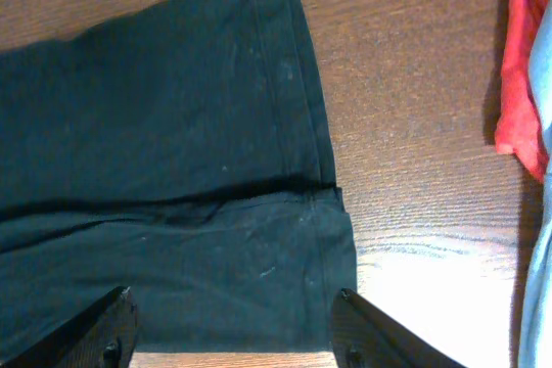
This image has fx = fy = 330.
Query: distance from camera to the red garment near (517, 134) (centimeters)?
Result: The red garment near (517, 134) has a depth from the camera of 20.5 cm.
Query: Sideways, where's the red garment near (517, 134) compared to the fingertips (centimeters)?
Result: Laterally, the red garment near (517, 134) lies away from the gripper tips by 17.7 cm to the right.
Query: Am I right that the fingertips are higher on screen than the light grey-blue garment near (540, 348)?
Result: Yes.
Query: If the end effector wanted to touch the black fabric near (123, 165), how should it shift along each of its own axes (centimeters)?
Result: Using the gripper's own axes, the move from the fingertips to the black fabric near (123, 165) is 8.3 cm to the left, 2.0 cm down and 16.0 cm forward.
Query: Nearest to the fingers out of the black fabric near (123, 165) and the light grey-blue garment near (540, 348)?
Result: For the black fabric near (123, 165) versus the light grey-blue garment near (540, 348), the item nearer the tool tip is the black fabric.
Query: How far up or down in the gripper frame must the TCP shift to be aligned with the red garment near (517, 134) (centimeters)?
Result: According to the wrist camera, the red garment near (517, 134) sits relative to the claw's center line at 1.4 cm up.
